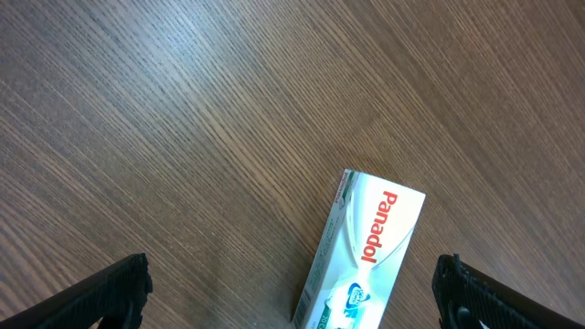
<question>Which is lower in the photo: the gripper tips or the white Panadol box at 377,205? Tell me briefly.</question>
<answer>In the photo, the gripper tips appear lower than the white Panadol box at 377,205.</answer>
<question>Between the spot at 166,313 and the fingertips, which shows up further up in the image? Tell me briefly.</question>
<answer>In the image, the fingertips appear further up.</answer>
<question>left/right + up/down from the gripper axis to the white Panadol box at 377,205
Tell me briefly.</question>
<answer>It's 54 millimetres right and 34 millimetres down.</answer>
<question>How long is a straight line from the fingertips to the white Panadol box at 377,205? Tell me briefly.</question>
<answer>About 109 millimetres straight-line.</answer>
